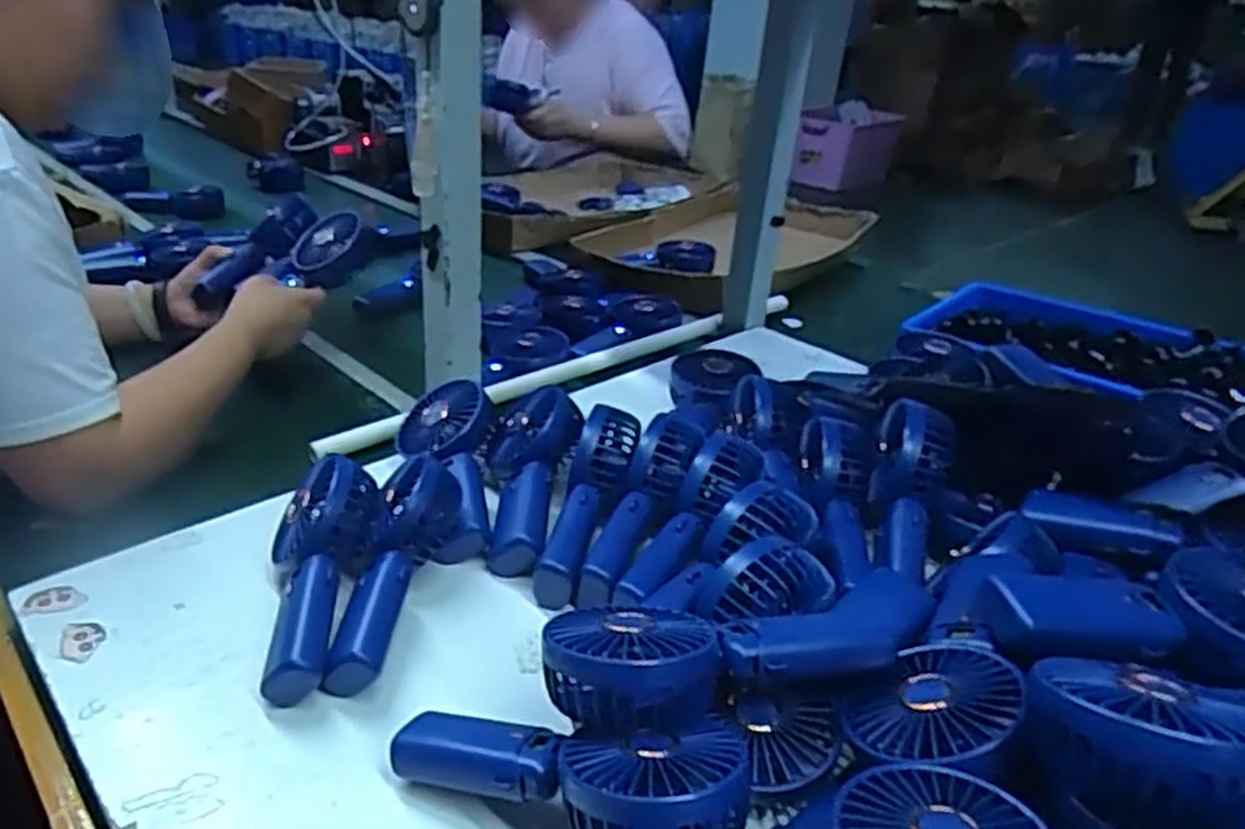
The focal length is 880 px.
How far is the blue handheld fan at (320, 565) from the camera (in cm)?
57.0
